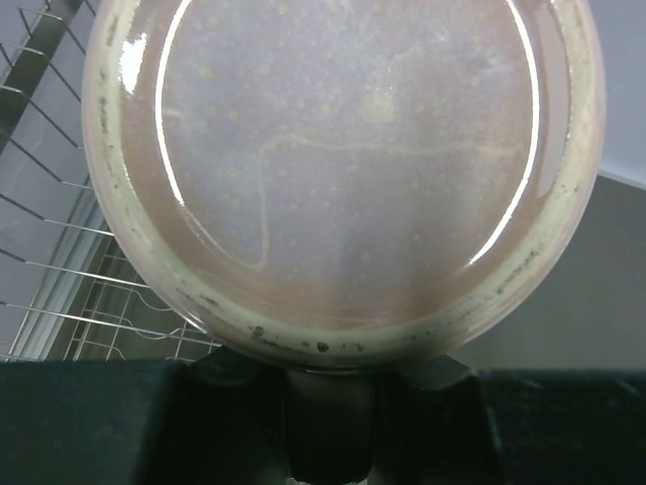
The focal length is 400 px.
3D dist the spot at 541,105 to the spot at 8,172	0.592 m.
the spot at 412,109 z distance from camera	0.081 m.
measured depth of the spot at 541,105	0.080 m.
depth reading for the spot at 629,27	0.560 m.
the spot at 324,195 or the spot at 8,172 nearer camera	The spot at 324,195.
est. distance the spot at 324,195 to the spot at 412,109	0.025 m.
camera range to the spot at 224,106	0.081 m.
